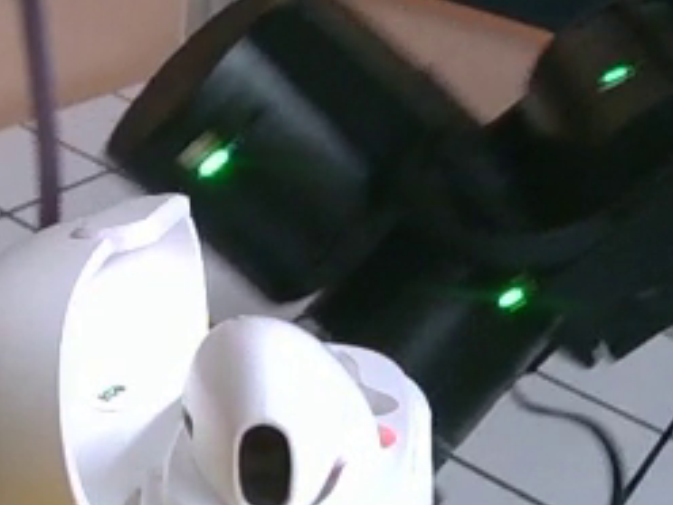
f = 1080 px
Approaching the lid to sweep it over to the seated white earbud located at 270,443: come at it from the left or right, in camera terms?
Answer: left
Loading items starting from the right side of the image, is the lid loaded after or before the seated white earbud located at 270,443?
Answer: after
